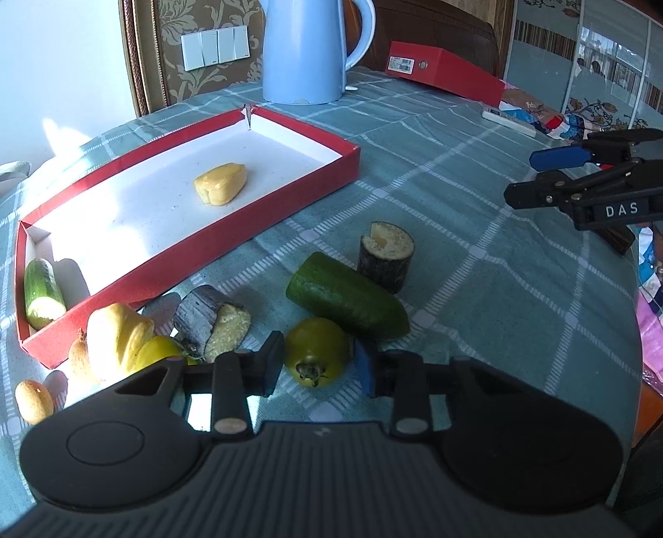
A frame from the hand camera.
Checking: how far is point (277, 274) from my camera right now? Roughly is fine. I'd estimate 0.21 metres.
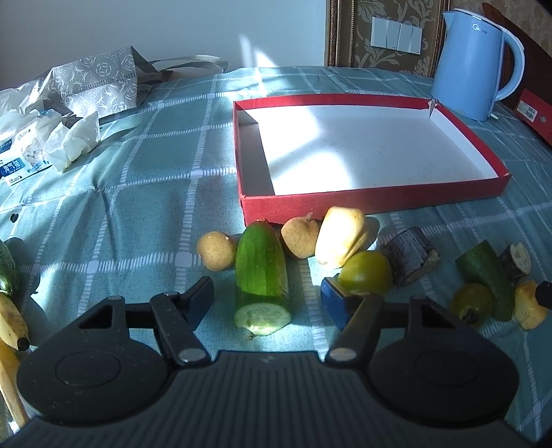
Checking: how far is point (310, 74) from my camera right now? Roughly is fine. I'd estimate 0.47 metres.
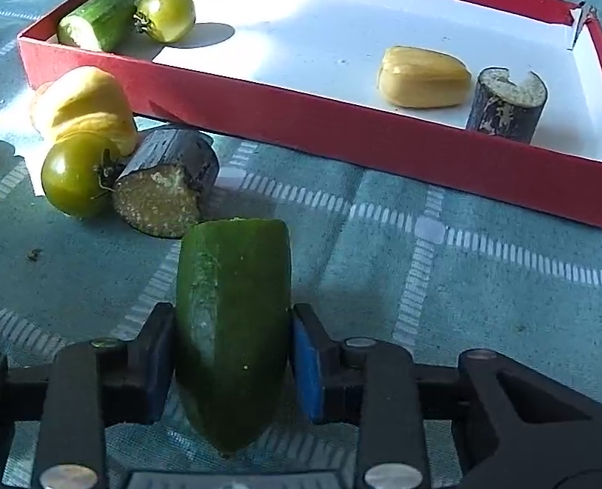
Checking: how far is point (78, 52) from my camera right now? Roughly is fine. I'd estimate 0.24 metres.
